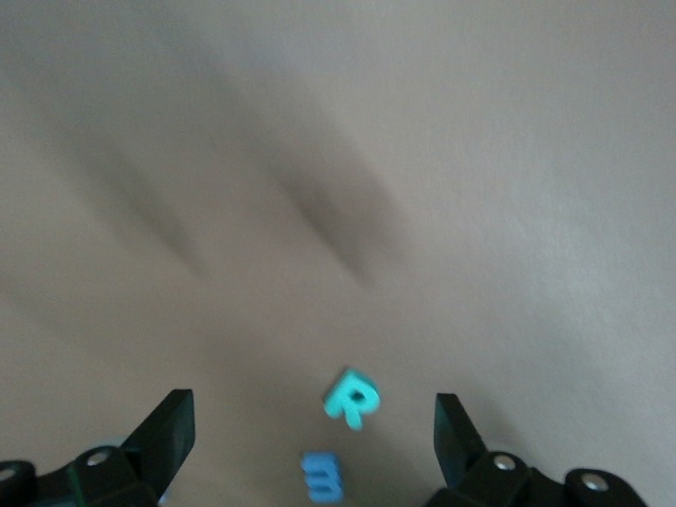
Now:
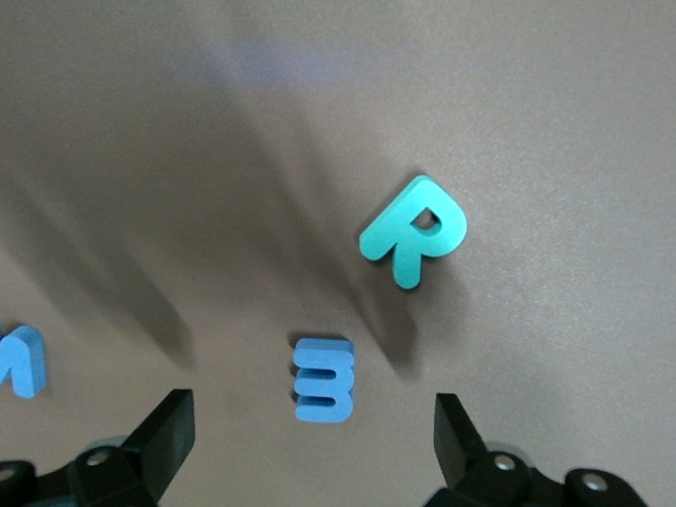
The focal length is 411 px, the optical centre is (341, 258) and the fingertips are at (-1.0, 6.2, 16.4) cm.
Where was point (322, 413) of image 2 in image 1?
[325, 496]
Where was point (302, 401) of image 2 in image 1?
[312, 490]
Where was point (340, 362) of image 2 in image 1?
[329, 467]
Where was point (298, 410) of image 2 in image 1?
[311, 495]
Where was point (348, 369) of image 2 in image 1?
[334, 471]
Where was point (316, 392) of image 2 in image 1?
[319, 484]
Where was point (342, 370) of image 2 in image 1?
[331, 472]
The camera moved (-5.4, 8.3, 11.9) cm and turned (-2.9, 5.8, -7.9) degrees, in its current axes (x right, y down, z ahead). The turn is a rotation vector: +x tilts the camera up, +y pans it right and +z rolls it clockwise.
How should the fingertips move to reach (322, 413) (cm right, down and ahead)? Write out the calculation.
Match in image 1: (325, 496)
Lens distortion: small
Corrected for the turn = (325, 496) rotated by (2.9, -5.8, 7.9) degrees = (253, 465)
Parallax in x = 253 − 322 = -69 px
Pixels from centre = 253 − 341 = -88 px
Depth = (focal length × move right − pixels from centre × move ahead) / parallax = (411 × (-5.4) − (-88) × 11.9) / (-69) = (-2219.4 − (-1047.2)) / (-69) = -1172.2 / (-69) = 17.0 cm
Right of the camera = (x − centre x) × depth / focal length = (322 − 341) × 17.0 / 411 = -0.8 cm
Down from the camera = (y − centre y) × depth / focal length = (413 − 258) × 17.0 / 411 = 6.4 cm
From the fingertips = (right, down, depth) − fingertips = (-0.8, 6.4, 17.0) − (-1.0, 6.2, 16.4) = (0.2, 0.2, 0.6) cm
Between the fingers? maybe
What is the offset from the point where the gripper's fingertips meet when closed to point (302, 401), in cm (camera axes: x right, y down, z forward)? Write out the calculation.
Match in image 1: (312, 490)
Lens distortion: small
Corrected for the turn = (312, 490) rotated by (2.9, -5.8, 7.9) degrees = (241, 458)
Parallax in x = 241 − 302 = -61 px
Pixels from centre = 241 − 341 = -100 px
Depth = (focal length × move right − pixels from centre × move ahead) / parallax = (411 × (-5.4) − (-100) × 11.9) / (-61) = (-2219.4 − (-1190)) / (-61) = -1029.4 / (-61) = 16.9 cm
Right of the camera = (x − centre x) × depth / focal length = (302 − 341) × 16.9 / 411 = -1.6 cm
Down from the camera = (y − centre y) × depth / focal length = (401 − 258) × 16.9 / 411 = 5.9 cm
From the fingertips = (right, down, depth) − fingertips = (-1.6, 5.9, 16.9) − (-1.0, 6.2, 16.4) = (-0.6, -0.3, 0.5) cm
Between the fingers? yes
